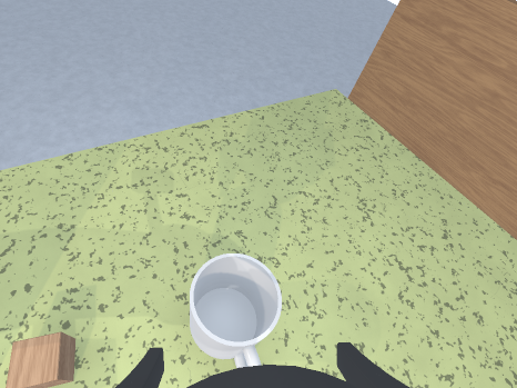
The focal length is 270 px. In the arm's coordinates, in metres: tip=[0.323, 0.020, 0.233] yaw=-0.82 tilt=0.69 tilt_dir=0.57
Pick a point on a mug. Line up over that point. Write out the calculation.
Mug: pixel (233, 307)
Where the gripper would land, going straight down: (223, 373)
Gap right in the image ~ 0.012 m
Gap up in the image ~ 0.060 m
Image right, in the arm's axes = (cos(yaw), sin(yaw)) = (cos(-0.82), sin(-0.82)) = (0.682, -0.731)
Image up, in the arm's axes = (-sin(yaw), cos(yaw)) = (0.731, 0.682)
Move = gap right * image right + gap up * image up = 0.012 * (0.682, -0.731) + 0.060 * (0.731, 0.682) = (0.052, 0.032) m
Goal = tip + move = (0.323, 0.020) + (0.052, 0.032) = (0.375, 0.052) m
Distance to move = sqrt(0.052**2 + 0.032**2) = 0.061 m
Lined up before the move (within 0.02 m)? 0.061 >= 0.02, so no
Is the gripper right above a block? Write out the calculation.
Block: pixel (41, 362)
Where the gripper would land, going straight down: (223, 373)
Gap right in the image ~ -0.147 m
Gap up in the image ~ 0.008 m
Image right, in the arm's axes = (cos(yaw), sin(yaw)) = (cos(-0.82), sin(-0.82)) = (0.682, -0.731)
Image up, in the arm's axes = (-sin(yaw), cos(yaw)) = (0.731, 0.682)
Move = gap right * image right + gap up * image up = -0.147 * (0.682, -0.731) + 0.008 * (0.731, 0.682) = (-0.094, 0.113) m
Goal = tip + move = (0.323, 0.020) + (-0.094, 0.113) = (0.229, 0.133) m
Distance to move = sqrt((-0.094)**2 + 0.113**2) = 0.147 m
Lined up (within 0.02 m)? 0.147 >= 0.02, so no
